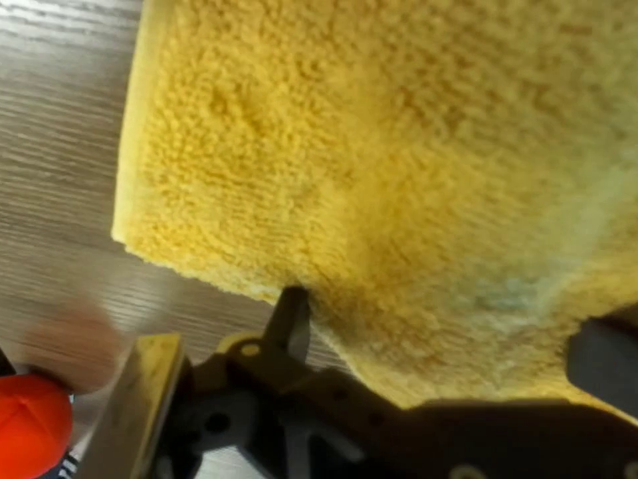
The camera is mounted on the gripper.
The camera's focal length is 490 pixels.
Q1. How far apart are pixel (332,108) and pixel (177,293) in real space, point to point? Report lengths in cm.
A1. Around 10.3 cm

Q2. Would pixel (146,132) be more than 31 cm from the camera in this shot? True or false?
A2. False

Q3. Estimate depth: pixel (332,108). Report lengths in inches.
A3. Around 4.4 in

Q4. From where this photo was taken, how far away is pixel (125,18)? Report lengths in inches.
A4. Around 4.5 in

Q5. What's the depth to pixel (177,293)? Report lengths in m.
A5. Around 0.183 m

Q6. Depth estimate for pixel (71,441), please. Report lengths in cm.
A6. Around 32.1 cm

